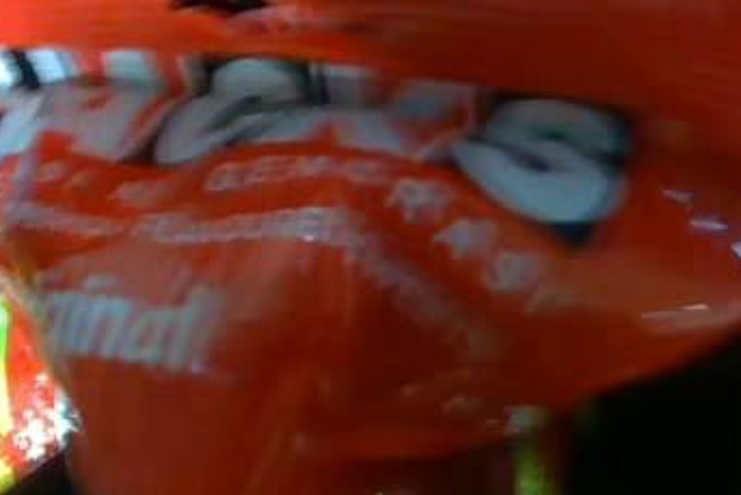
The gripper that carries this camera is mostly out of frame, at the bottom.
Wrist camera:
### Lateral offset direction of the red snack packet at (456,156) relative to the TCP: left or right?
Should be right.

